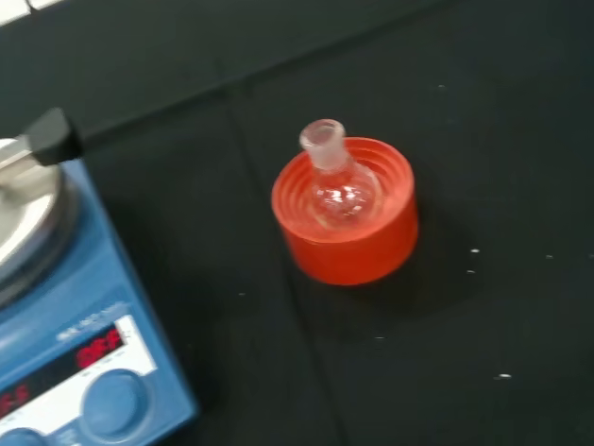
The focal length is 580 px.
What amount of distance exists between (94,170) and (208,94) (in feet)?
0.428

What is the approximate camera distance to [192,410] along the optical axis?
33.5 cm

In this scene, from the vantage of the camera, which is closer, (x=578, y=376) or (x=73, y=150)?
(x=578, y=376)

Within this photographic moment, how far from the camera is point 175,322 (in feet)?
1.339

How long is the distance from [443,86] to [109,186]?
306 mm

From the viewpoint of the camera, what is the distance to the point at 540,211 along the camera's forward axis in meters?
0.394

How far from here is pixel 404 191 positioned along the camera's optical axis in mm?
372

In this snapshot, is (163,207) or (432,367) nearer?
(432,367)

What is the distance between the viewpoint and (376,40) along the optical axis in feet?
1.841

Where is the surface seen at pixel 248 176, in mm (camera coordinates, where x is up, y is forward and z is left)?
(39, 485, 41)

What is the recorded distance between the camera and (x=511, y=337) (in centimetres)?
34.3

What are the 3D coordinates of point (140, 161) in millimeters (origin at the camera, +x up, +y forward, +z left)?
(57, 531, 144)

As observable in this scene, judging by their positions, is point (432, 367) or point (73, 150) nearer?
point (432, 367)

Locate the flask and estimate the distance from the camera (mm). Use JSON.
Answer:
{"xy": [336, 181], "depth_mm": 367}

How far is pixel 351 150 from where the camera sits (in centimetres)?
40.9

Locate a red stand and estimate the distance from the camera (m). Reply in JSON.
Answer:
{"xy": [346, 227], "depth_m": 0.370}

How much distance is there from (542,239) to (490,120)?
121 mm

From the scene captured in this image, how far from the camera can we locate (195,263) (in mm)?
438

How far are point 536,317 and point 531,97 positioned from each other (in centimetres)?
19.9
